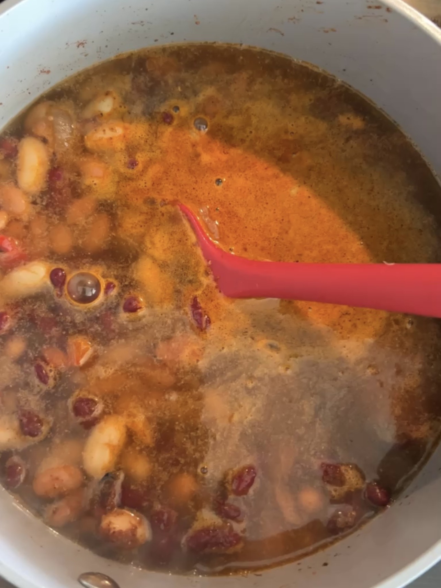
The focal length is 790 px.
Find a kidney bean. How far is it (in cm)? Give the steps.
Location: (213, 540)
Edge pixels: (185, 541), (241, 538)
Span in the image = √((241 - 185)² + (541 - 538)²) = 56 px
Real span ≈ 1.7 cm
Distance = focal length · real span / span in the image = 790 · 1.7 / 56 = 24.0 cm
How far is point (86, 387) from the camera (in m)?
0.243
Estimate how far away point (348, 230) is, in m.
0.246
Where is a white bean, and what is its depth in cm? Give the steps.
Location: (104, 446)
Edge pixels: (91, 475), (117, 416)
Span in the image = √((117 - 91)² + (475 - 416)²) = 64 px
Real span ≈ 2.0 cm
Distance = focal length · real span / span in the image = 790 · 2.0 / 64 = 24.7 cm
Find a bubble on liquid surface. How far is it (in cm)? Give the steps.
Location: (84, 287)
Edge pixels: (66, 289), (100, 287)
Span in the image = √((100 - 66)² + (289 - 287)²) = 34 px
Real span ≈ 1.1 cm
Distance = focal length · real span / span in the image = 790 · 1.1 / 34 = 25.6 cm
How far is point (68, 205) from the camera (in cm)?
24.9
